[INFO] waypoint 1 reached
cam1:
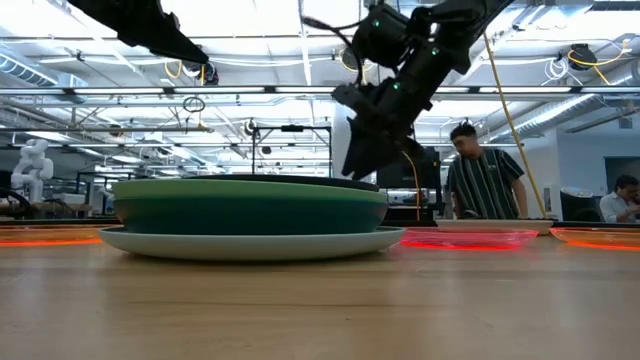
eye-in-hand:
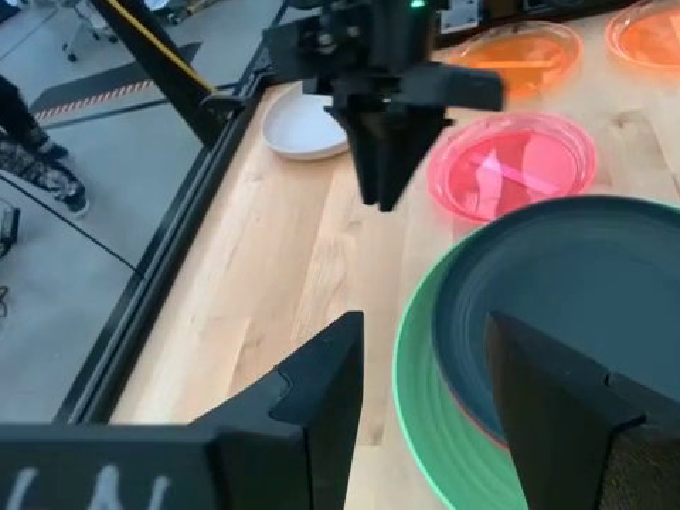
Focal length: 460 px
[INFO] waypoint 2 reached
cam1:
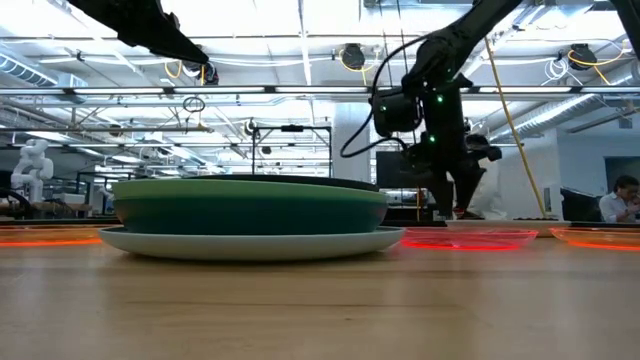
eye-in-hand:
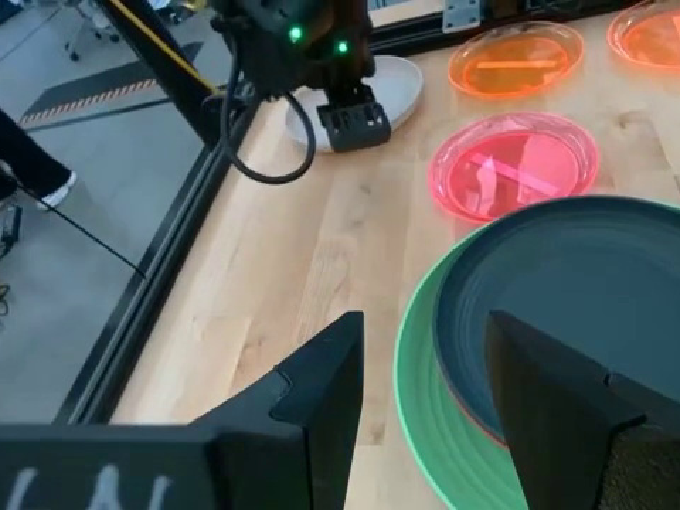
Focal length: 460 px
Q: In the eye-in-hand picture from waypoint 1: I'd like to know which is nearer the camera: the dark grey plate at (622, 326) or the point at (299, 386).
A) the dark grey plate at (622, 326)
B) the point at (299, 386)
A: B
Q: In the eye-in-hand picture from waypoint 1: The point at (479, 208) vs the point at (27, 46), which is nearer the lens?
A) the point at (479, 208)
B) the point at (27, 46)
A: A
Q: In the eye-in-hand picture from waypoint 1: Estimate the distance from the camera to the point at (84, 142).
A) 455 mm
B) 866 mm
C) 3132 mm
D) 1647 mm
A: C
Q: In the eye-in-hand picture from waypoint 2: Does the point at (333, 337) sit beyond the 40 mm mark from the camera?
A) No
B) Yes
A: B
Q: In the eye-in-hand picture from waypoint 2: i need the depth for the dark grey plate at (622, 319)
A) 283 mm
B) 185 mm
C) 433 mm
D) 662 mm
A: A
